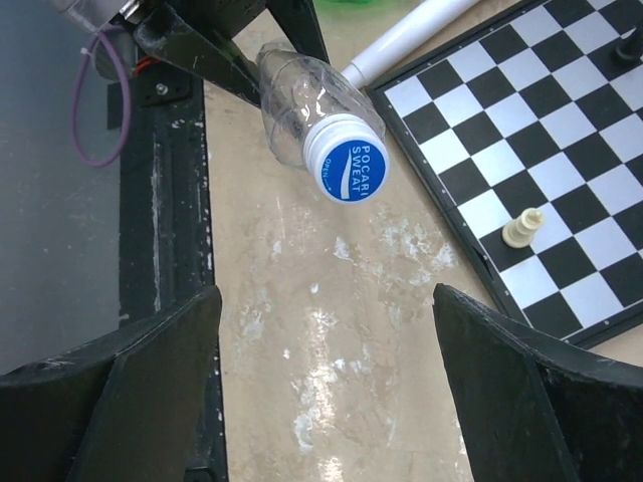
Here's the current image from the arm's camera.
I need the distance between the fingertips and the white cylinder at pixel (432, 15). Use cm. Reply in plain English.
Answer: The gap between the jaw tips and the white cylinder at pixel (432, 15) is about 37.7 cm.
The chessboard at pixel (516, 117): left or right of the hand? Reply in plain English.
Answer: The chessboard at pixel (516, 117) lies to the gripper's right.
What is the lateral distance, with direction, from the gripper tips to the white cap at pixel (345, 153) (cm)? Reply in plain English.
Answer: To be in line with the white cap at pixel (345, 153), the fingertips should slide 0.7 cm right.
How far from the tips of my gripper is the bottle at pixel (325, 131) (cm)? Reply in plain English.
Answer: The distance from the fingertips to the bottle at pixel (325, 131) is 6.2 cm.
Along the approach direction, how far is the white cap at pixel (345, 153) past the fingertips (cm)? Reply in plain English.
Answer: The white cap at pixel (345, 153) lies ahead of the gripper tips, along the gripper axis, by 3.6 cm.
Determine the axial distance between the fingertips and the chessboard at pixel (516, 117). Use cm. Reply in plain English.
Answer: To be level with the chessboard at pixel (516, 117), the gripper must still advance 25.0 cm.
